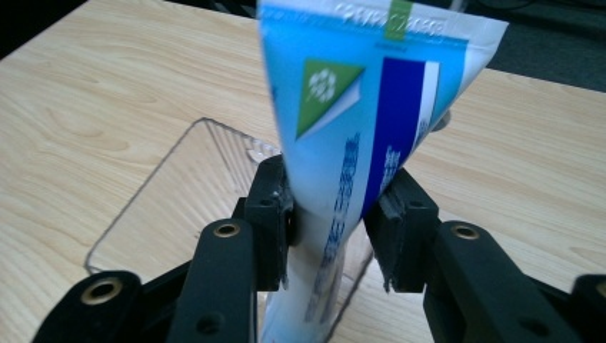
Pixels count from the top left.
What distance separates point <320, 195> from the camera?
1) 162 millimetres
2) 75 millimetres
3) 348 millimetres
2
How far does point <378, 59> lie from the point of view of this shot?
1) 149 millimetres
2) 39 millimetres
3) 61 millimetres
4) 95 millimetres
3
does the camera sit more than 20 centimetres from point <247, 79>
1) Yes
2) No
1
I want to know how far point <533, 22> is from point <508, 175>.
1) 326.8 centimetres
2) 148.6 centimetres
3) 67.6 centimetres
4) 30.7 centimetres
2
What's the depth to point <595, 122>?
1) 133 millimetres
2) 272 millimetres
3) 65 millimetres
2
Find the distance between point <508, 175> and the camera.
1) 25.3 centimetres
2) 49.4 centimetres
1
